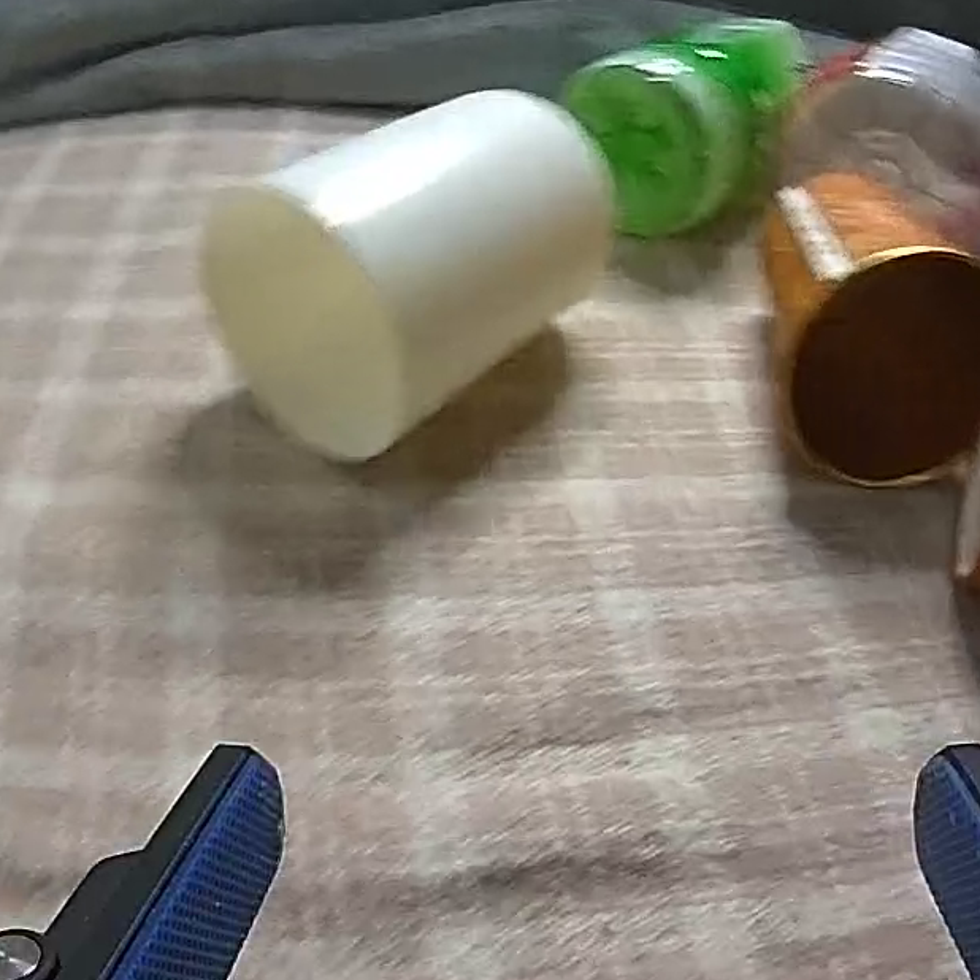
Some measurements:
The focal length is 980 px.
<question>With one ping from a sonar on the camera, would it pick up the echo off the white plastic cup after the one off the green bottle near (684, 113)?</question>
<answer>No</answer>
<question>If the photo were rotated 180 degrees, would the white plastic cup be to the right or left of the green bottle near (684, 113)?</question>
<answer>Right</answer>
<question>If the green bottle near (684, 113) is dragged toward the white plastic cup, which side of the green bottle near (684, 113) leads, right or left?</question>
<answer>Left</answer>
